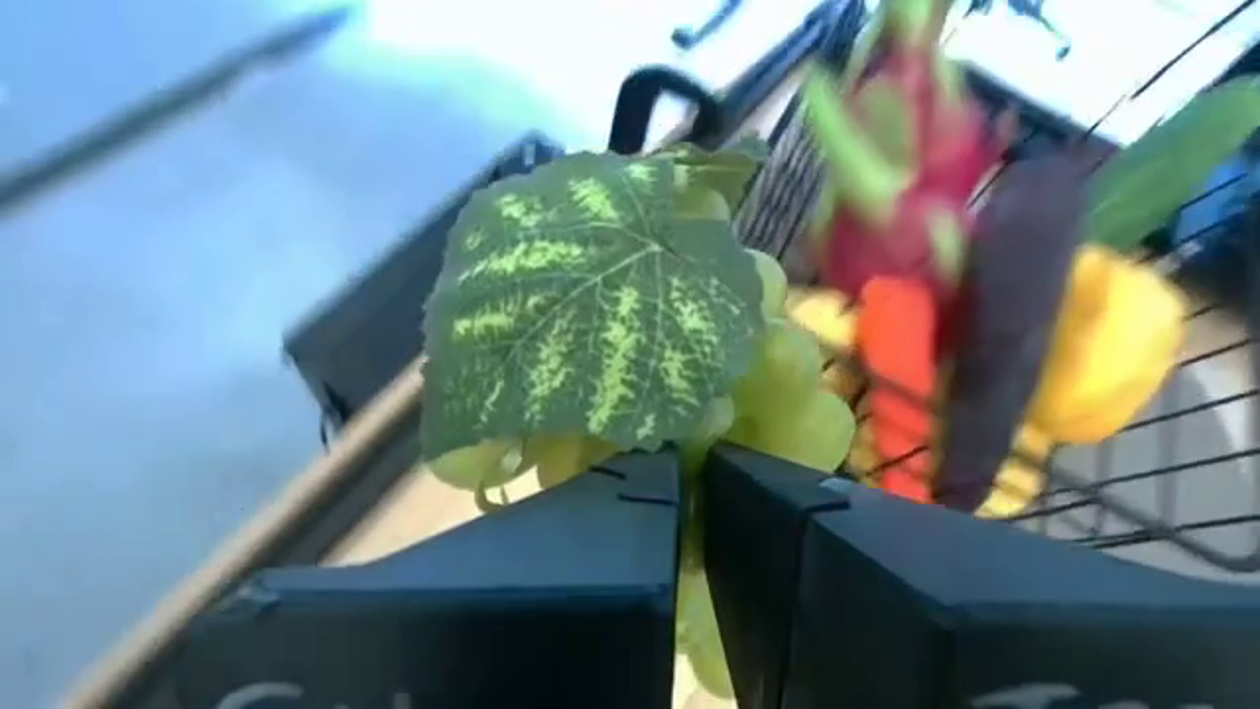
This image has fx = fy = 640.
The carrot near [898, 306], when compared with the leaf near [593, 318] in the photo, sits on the right.
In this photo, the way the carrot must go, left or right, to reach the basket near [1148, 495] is right.
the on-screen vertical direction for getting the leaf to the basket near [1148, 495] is down
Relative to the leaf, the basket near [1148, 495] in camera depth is farther.
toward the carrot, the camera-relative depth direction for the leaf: farther
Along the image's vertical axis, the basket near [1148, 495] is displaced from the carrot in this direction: down.
